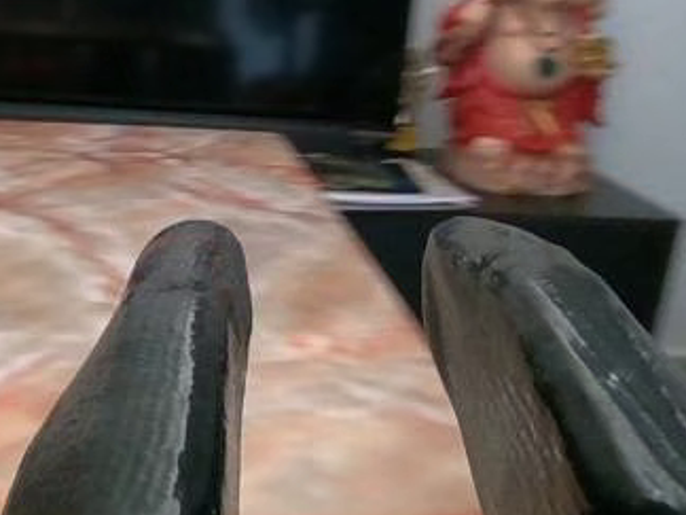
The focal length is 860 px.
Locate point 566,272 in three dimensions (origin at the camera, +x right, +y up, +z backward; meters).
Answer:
(0.020, -0.001, -0.082)

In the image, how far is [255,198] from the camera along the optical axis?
2.557ft

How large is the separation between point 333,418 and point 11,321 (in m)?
0.20

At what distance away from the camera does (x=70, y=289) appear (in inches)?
21.05

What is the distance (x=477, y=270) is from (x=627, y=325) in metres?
0.02

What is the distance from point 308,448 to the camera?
1.346ft

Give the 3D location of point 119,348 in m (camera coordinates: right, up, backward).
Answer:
(-0.019, -0.007, -0.070)

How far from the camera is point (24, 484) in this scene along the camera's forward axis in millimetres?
61

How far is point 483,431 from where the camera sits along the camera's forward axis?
8.9 cm

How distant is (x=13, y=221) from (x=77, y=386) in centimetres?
61.6

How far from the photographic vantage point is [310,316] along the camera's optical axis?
0.55 meters

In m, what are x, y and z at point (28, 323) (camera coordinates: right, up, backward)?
(-0.183, -0.038, -0.485)

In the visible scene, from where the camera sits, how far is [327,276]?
612 millimetres

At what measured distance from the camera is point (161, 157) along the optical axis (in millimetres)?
870

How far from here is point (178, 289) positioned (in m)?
0.08
